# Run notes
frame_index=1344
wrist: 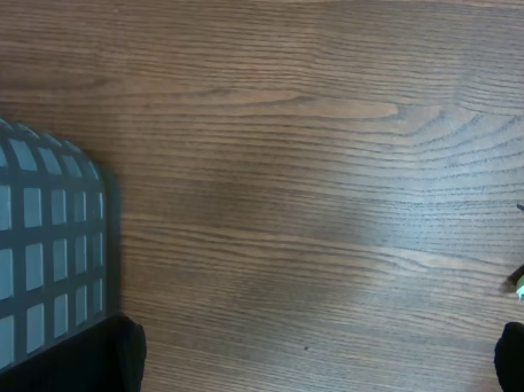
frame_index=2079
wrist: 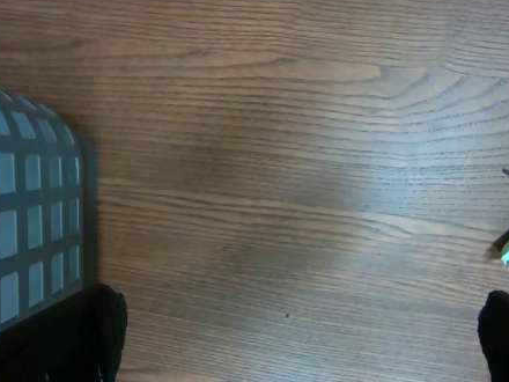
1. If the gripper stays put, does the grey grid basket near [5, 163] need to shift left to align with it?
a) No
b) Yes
a)
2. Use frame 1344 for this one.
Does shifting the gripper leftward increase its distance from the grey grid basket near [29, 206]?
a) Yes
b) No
b)
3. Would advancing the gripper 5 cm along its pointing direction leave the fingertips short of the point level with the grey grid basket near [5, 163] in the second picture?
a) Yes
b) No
a)
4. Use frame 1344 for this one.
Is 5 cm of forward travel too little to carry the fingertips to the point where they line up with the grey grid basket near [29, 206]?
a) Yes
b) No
a)
